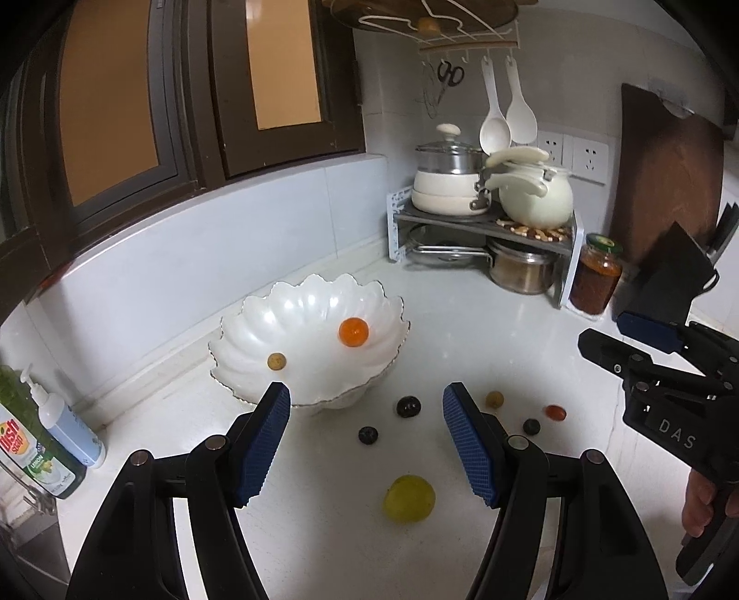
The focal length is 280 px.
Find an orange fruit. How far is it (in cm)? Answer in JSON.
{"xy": [354, 331], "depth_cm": 41.4}
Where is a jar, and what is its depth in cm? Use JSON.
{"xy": [596, 277], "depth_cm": 39.0}
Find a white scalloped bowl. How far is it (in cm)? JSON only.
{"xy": [259, 323], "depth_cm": 45.2}
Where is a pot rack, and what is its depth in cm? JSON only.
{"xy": [485, 222], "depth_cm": 50.3}
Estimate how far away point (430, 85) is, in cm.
46.9
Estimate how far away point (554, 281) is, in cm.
52.9
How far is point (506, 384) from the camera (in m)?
0.345
